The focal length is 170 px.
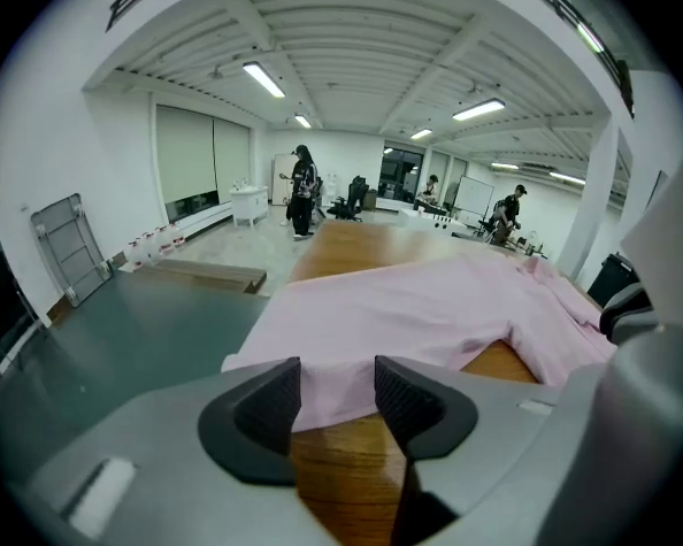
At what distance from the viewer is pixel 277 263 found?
232.9 cm

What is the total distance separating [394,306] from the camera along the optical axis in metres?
0.155

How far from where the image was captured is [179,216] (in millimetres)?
2573

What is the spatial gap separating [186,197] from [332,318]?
4221mm

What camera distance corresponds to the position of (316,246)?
0.318 meters

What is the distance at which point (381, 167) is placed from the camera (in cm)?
543.1

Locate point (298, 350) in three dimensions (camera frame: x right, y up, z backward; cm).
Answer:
(-3.6, -6.5, -13.7)

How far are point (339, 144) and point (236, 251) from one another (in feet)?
16.476

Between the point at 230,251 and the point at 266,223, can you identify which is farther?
the point at 266,223

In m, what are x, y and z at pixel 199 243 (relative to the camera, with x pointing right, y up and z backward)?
(-2.624, 0.566, -2.647)

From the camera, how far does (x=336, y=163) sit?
5430 millimetres

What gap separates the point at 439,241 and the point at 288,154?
254.64 inches

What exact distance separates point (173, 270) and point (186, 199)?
2.133m

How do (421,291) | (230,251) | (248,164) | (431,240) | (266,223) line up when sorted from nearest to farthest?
(421,291) < (431,240) < (230,251) < (266,223) < (248,164)

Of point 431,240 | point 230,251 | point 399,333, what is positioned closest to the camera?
point 399,333

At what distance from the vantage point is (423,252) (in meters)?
0.355

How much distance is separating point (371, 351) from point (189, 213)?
4386 mm

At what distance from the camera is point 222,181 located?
3.578 meters

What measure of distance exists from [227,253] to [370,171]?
5.295 metres

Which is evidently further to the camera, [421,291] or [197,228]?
[197,228]

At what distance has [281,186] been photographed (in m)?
5.328

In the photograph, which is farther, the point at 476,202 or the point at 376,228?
the point at 476,202

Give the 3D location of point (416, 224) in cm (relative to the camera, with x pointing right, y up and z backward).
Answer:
(158.6, 101.8, -345.1)
